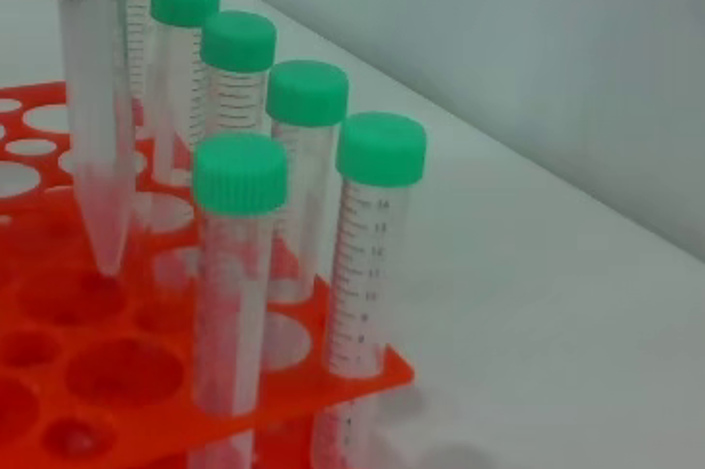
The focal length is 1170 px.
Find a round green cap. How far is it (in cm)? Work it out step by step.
Location: (237, 169)
Opposite edges: (192, 175), (285, 175)
Size in the image = 285 − 192 = 93 px
True size ≈ 1.9 cm
Distance from the camera = focal length × true size ÷ size in the image = 1170 × 1.9 ÷ 93 = 23.9 cm
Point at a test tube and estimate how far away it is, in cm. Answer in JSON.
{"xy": [382, 146], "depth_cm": 25.4}
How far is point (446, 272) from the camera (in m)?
0.425
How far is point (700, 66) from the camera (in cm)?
46.2
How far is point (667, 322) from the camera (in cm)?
41.4
